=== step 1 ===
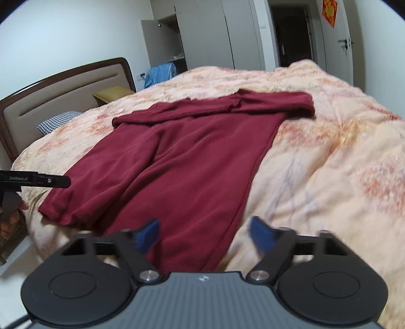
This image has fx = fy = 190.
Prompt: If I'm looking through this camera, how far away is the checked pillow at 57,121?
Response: 1.12 meters.

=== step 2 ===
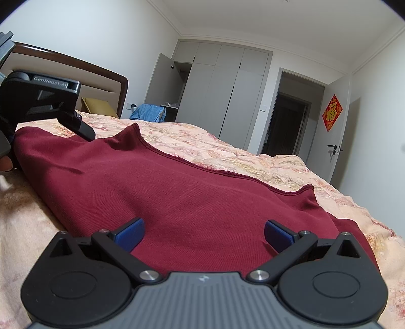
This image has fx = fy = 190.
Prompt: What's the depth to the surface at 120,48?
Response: 1.91 meters.

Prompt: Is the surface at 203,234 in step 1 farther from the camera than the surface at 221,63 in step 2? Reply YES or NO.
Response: NO.

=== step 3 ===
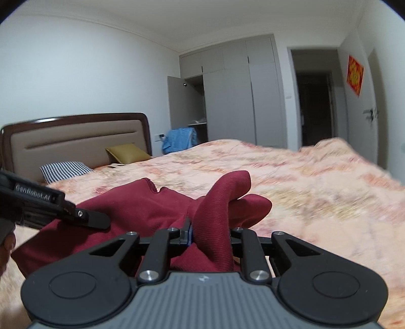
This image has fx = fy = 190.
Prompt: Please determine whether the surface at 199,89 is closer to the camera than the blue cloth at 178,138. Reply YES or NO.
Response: NO.

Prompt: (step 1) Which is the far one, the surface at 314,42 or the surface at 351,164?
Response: The surface at 314,42.

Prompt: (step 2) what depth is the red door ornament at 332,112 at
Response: 2.03 meters.

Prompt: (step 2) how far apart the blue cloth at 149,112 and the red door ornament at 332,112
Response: 2.68 meters.

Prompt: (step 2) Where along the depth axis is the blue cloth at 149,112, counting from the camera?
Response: 2.71 meters.

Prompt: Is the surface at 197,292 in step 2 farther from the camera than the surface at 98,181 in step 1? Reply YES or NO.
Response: NO.

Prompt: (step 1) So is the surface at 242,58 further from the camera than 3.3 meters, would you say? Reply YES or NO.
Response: NO.

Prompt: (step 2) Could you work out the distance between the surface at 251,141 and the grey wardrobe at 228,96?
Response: 0.83 meters.

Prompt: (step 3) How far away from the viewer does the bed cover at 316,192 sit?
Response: 0.47 meters.

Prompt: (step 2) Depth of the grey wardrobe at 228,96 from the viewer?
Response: 2.84 meters.

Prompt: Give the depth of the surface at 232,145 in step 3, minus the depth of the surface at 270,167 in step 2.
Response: 0.88 meters.

